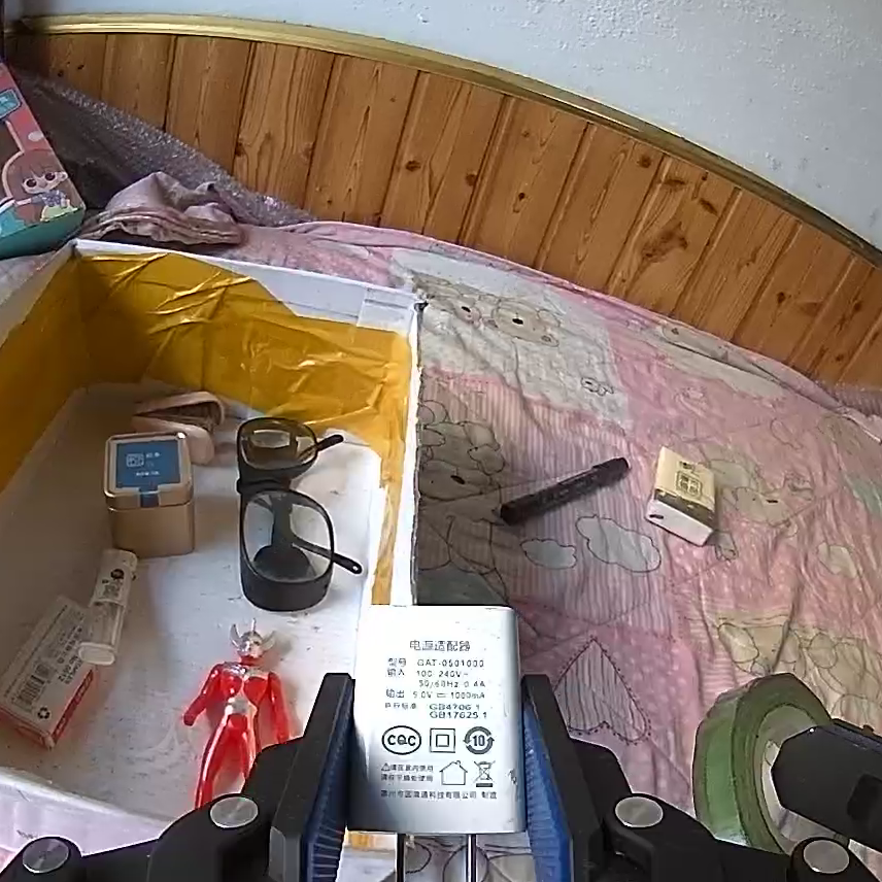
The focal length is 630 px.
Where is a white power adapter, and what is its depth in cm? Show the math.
Pixel: (437, 718)
Edge pixels: (354, 720), (520, 720)
Size in pixels = 520 - 354 = 166 px
True size ≈ 2.9 cm
Depth = focal length × true size / size in pixels = 630 × 2.9 / 166 = 11.0 cm
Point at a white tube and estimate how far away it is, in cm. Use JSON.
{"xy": [109, 592], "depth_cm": 28.2}
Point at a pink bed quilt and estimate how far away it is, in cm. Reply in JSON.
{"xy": [795, 572], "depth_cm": 47.2}
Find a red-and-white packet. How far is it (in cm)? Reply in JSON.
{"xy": [42, 690], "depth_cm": 24.3}
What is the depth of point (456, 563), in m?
0.39
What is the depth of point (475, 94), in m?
0.55
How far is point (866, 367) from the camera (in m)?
0.72
